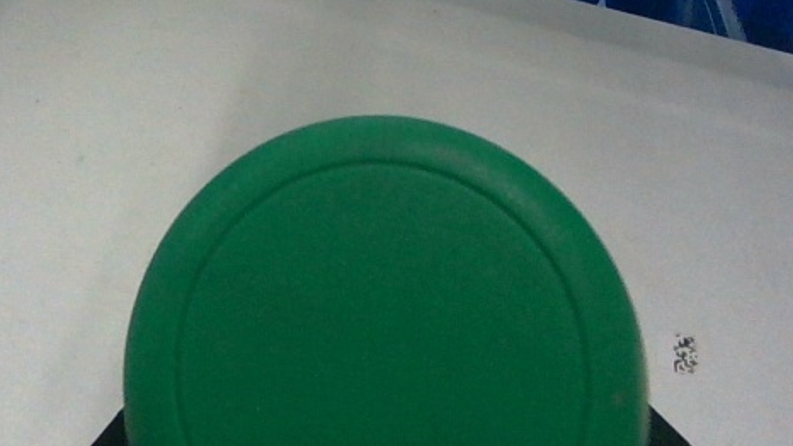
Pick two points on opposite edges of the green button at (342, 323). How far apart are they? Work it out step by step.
True size ~ 5.0 cm
Edges: (130, 323), (637, 323)
Apparent size = 637 - 130 = 507 px
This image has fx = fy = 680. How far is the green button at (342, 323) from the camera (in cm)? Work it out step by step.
Distance = focal length * true size / apparent size = 680 * 5.0 / 507 = 6.7 cm
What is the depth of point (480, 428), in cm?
6.2
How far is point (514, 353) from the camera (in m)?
0.064
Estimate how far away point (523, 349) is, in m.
0.064
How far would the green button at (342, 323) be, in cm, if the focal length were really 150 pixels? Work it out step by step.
Distance = focal length * true size / apparent size = 150 * 5.0 / 507 = 1.5 cm
